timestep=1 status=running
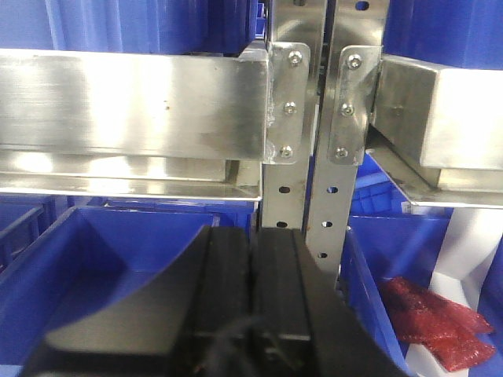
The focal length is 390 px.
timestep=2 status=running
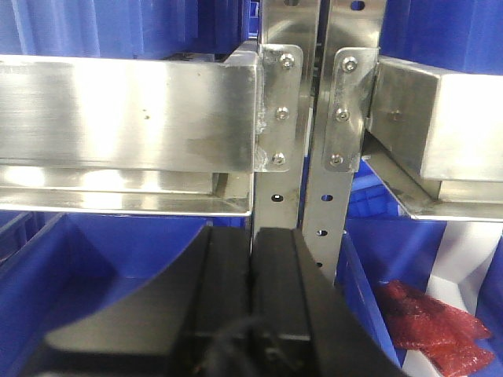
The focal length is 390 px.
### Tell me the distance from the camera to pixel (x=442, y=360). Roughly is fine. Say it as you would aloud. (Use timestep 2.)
seven hundred twenty millimetres

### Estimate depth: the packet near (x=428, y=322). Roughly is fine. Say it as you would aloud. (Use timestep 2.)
eight hundred eighteen millimetres

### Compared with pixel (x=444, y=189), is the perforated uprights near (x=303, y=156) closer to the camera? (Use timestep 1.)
no

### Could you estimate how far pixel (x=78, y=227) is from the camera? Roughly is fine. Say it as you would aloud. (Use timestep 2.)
eight hundred ninety-eight millimetres

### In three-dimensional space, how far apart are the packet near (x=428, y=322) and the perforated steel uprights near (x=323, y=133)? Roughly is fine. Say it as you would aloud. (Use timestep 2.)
six hundred thirty-nine millimetres

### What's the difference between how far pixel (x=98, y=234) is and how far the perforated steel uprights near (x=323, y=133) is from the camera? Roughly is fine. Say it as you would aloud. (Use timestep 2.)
five hundred eighteen millimetres

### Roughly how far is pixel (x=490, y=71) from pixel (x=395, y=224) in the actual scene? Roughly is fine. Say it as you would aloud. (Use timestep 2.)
six hundred sixteen millimetres

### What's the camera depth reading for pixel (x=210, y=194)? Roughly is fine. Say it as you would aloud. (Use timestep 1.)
two hundred eighty-six millimetres

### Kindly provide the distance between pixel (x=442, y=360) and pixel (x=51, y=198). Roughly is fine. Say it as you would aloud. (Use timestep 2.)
seven hundred fifty-two millimetres

